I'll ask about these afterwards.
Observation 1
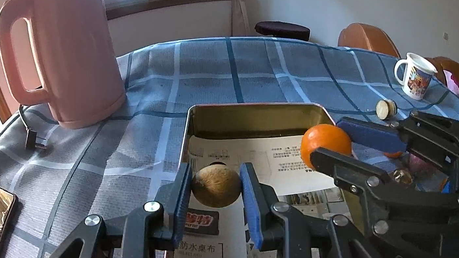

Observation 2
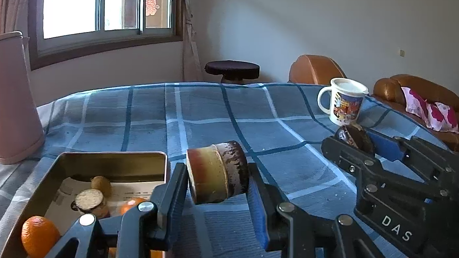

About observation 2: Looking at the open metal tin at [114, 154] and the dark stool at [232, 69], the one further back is the dark stool.
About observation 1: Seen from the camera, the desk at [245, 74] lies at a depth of 353 mm.
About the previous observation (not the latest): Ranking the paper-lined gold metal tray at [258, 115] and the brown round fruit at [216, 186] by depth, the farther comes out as the paper-lined gold metal tray.
